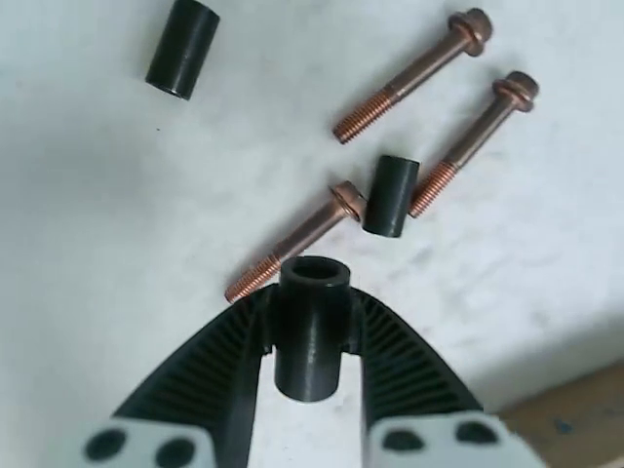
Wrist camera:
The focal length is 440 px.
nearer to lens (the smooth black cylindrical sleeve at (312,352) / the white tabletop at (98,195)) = the smooth black cylindrical sleeve
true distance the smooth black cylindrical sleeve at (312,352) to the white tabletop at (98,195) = 11.9 cm
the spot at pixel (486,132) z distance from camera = 19.0 cm
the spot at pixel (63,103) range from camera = 17.4 cm
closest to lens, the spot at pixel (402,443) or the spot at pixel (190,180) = the spot at pixel (402,443)
